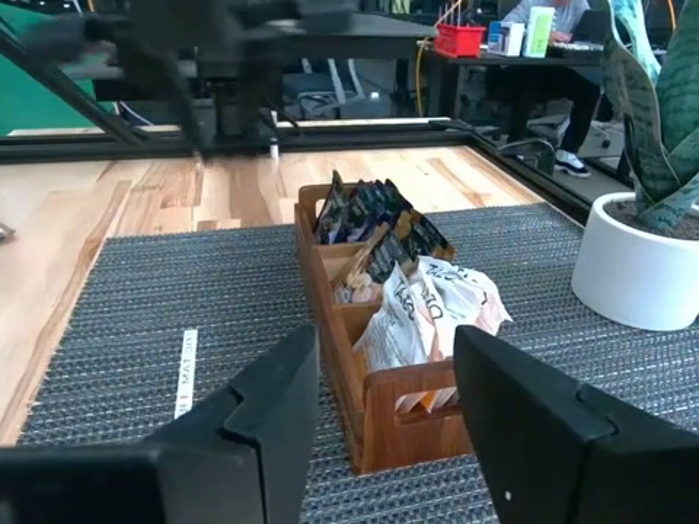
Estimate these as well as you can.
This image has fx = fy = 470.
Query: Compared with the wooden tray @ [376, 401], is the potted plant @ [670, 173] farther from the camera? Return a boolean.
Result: True
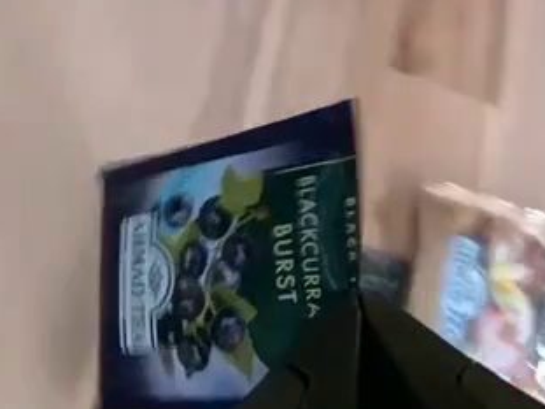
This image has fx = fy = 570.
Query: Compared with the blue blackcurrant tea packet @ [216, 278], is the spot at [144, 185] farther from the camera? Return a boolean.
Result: True
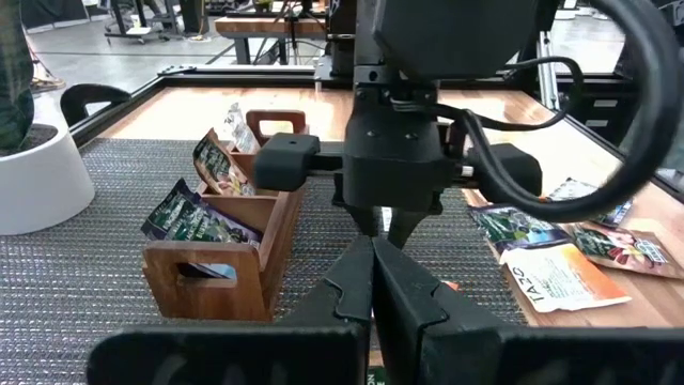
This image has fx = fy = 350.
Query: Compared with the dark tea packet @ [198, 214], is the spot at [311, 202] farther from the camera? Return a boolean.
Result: True
